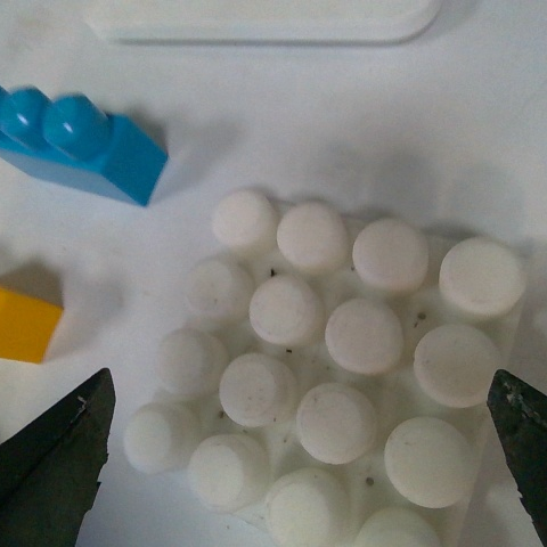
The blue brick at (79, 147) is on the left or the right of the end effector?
left
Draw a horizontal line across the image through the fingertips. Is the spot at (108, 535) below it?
yes
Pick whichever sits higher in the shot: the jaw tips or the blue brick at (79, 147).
the blue brick at (79, 147)
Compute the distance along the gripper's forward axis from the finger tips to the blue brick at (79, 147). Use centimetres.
about 13.8 centimetres
